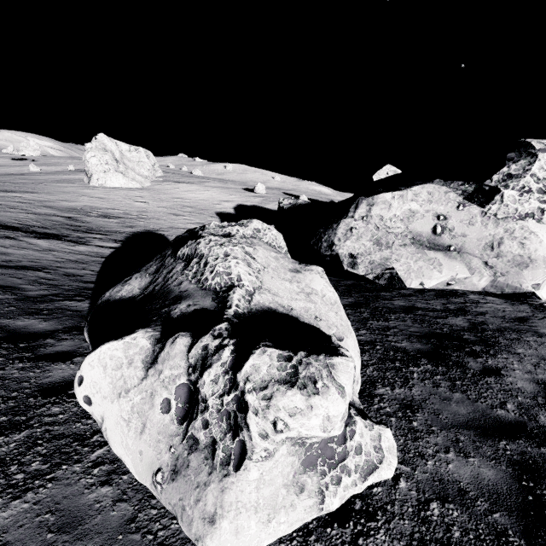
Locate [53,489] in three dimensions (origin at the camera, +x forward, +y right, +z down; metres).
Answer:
(2.68, -2.16, 2.12)

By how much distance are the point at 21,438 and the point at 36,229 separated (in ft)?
61.9

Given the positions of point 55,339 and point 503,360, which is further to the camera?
point 503,360

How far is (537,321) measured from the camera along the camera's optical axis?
11.1 meters

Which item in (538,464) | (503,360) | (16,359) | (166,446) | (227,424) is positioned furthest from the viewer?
(503,360)

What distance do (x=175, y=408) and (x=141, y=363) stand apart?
669 millimetres

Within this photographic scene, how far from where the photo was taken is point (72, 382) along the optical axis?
425 cm

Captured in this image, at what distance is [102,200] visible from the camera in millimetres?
31062

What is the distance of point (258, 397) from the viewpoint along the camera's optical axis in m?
2.12

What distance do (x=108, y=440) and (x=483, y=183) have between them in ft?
52.0

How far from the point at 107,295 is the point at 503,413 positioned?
7.74 meters

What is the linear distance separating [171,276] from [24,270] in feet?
29.4

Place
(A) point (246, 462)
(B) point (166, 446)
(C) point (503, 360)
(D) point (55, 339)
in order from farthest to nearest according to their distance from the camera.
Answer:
(C) point (503, 360) > (D) point (55, 339) > (B) point (166, 446) > (A) point (246, 462)

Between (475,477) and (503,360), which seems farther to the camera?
(503,360)

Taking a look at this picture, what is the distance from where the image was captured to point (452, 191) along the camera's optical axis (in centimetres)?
1302

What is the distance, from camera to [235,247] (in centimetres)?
461

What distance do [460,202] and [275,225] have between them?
12221 millimetres

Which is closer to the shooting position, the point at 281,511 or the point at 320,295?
the point at 281,511

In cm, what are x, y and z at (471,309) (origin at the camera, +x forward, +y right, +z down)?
(1190, 864, 158)

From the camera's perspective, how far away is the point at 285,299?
4422mm

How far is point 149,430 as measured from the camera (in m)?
2.71

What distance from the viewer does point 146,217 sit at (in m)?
28.2

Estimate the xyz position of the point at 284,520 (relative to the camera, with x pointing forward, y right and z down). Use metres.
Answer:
(2.21, 0.09, 2.01)
